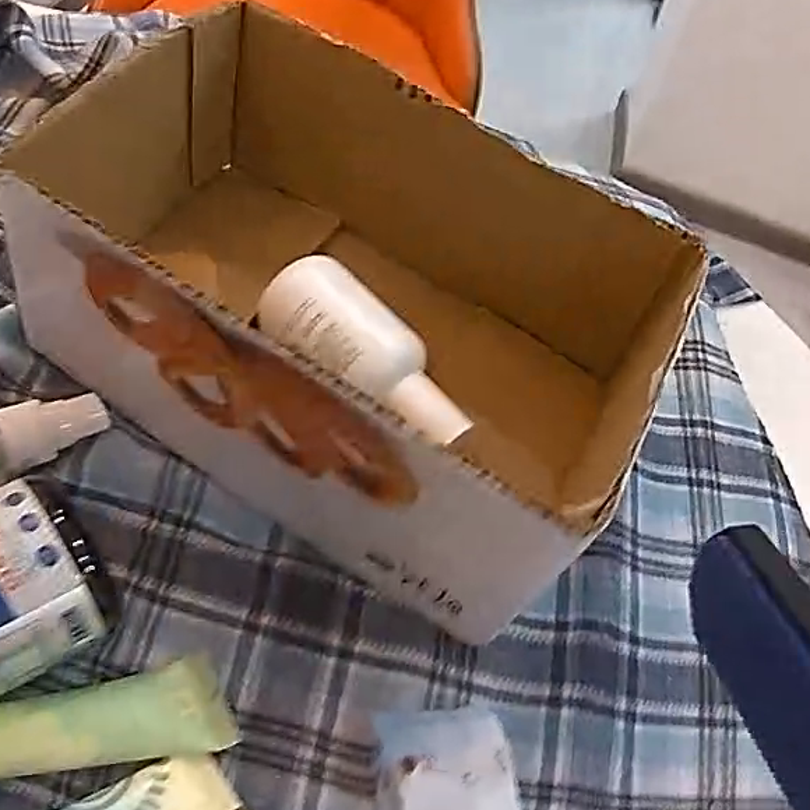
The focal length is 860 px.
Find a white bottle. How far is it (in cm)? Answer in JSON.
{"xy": [351, 333], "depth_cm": 29.6}
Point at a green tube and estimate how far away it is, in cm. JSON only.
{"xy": [64, 732], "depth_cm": 21.2}
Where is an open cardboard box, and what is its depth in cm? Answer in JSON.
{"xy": [623, 453], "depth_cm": 21.9}
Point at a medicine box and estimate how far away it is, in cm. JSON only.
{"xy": [30, 585], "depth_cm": 20.8}
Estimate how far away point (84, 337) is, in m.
0.279
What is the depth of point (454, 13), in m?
1.010
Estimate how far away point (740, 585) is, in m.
0.090
